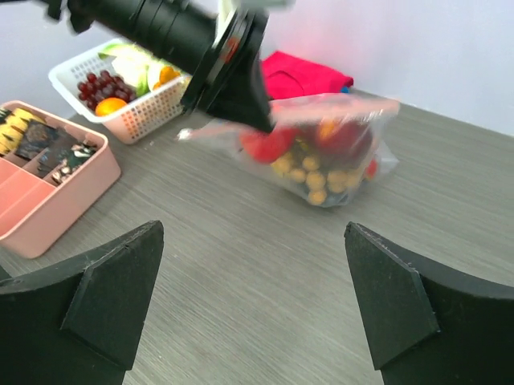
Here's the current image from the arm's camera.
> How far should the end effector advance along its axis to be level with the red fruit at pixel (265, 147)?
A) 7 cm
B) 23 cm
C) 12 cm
B
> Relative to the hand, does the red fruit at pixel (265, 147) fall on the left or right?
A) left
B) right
B
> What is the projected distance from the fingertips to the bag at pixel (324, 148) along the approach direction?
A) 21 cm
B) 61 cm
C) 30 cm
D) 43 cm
A
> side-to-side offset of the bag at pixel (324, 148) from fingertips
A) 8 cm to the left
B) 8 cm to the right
B
